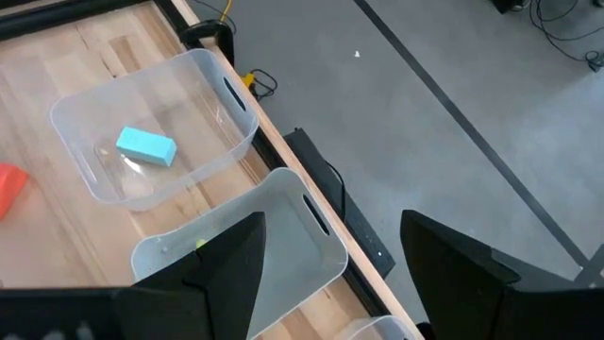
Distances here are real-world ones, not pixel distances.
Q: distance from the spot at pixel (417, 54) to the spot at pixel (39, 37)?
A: Around 1.87 m, point to point.
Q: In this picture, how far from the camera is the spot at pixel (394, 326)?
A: Its depth is about 0.37 m.
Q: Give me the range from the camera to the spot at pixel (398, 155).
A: Roughly 1.56 m.
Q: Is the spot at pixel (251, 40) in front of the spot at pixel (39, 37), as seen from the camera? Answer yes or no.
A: No.
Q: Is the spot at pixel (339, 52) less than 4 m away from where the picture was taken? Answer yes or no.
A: Yes.
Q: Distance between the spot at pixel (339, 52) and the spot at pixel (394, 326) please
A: Just about 1.63 m.
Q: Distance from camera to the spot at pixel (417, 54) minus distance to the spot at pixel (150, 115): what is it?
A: The spot at pixel (417, 54) sits 1.44 m further back.
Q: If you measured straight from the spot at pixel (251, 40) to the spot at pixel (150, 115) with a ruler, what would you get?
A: Somewhere around 1.36 m.
